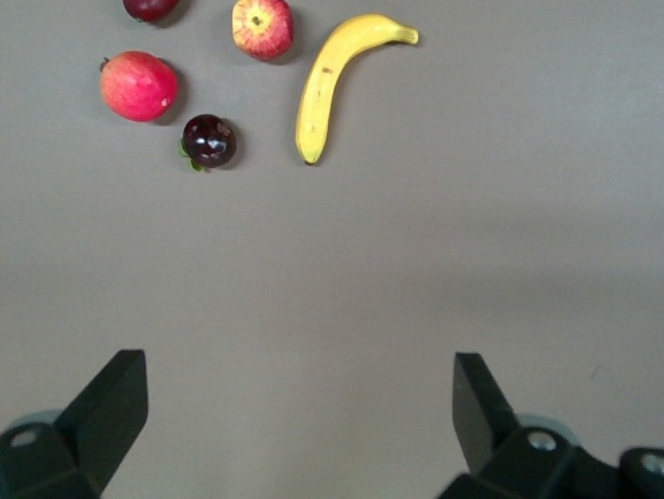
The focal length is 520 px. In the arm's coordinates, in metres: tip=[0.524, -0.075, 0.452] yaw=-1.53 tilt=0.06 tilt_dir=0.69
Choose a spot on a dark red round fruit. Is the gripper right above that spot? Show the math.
Dark red round fruit: at (207, 136)
Going straight down, the gripper lands at: (339, 218)
Error right in the image ≈ -0.140 m
Error up in the image ≈ 0.099 m
Image right, in the arm's axes = (cos(yaw), sin(yaw)) = (cos(-1.53), sin(-1.53)) = (0.041, -0.999)
Image up, in the arm's axes = (-sin(yaw), cos(yaw)) = (0.999, 0.041)
Move = error right × image right + error up × image up = -0.140 × (0.041, -0.999) + 0.099 × (0.999, 0.041) = (0.093, 0.144) m
Goal = tip + move = (0.524, -0.075) + (0.093, 0.144) = (0.617, 0.069) m
Length of the move = √(0.093² + 0.144²) = 0.171 m
Lined up (within 0.02 m)? 0.171 ≥ 0.02, so no
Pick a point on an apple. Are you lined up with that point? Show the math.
Apple: at (264, 31)
Going straight down, the gripper lands at: (339, 218)
Error right in the image ≈ -0.073 m
Error up in the image ≈ 0.207 m
Image right, in the arm's axes = (cos(yaw), sin(yaw)) = (cos(-1.53), sin(-1.53)) = (0.041, -0.999)
Image up, in the arm's axes = (-sin(yaw), cos(yaw)) = (0.999, 0.041)
Move = error right × image right + error up × image up = -0.073 × (0.041, -0.999) + 0.207 × (0.999, 0.041) = (0.204, 0.081) m
Goal = tip + move = (0.524, -0.075) + (0.204, 0.081) = (0.728, 0.006) m
Length of the move = √(0.204² + 0.081²) = 0.219 m
Lined up (within 0.02 m)? 0.219 ≥ 0.02, so no
